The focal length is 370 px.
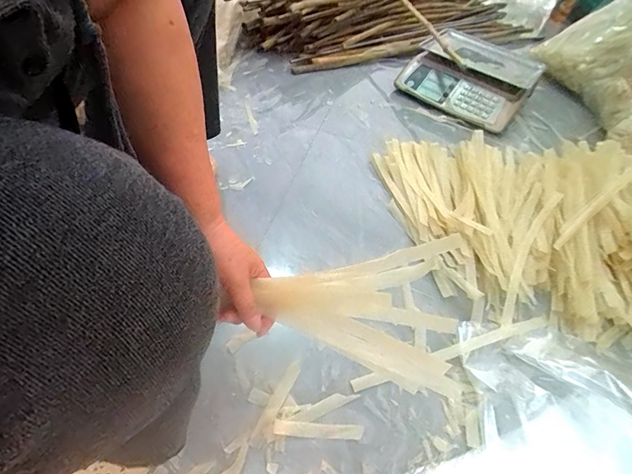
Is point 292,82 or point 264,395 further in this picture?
point 292,82

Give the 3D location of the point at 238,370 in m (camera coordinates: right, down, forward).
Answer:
(-0.107, 0.184, 0.507)

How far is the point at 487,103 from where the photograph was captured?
1034 mm

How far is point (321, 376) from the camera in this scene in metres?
0.521

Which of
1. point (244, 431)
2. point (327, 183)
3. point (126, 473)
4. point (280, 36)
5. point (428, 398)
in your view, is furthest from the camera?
point (280, 36)

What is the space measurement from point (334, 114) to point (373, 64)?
398 mm

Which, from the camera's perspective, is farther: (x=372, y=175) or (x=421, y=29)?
(x=421, y=29)

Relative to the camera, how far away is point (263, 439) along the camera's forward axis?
1.493ft

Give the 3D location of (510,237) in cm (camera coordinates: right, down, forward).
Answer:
(39.5, 0.1, 74.6)

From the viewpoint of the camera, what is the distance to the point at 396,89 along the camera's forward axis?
115.4cm

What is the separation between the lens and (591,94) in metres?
1.096

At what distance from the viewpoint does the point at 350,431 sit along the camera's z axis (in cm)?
47.7

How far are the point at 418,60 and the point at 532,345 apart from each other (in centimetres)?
88.3

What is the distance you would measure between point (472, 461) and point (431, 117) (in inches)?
34.57

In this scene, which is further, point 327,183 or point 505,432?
point 327,183

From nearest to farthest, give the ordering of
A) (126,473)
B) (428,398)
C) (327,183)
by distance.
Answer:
(126,473), (428,398), (327,183)

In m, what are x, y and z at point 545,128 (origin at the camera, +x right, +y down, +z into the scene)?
(0.676, -0.318, 1.086)

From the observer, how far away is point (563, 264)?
642 millimetres

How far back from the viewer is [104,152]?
0.563 feet

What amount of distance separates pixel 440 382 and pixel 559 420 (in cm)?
25.2

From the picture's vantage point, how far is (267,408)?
480mm

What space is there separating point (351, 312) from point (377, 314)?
0.027m

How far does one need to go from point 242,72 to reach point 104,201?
105.7cm
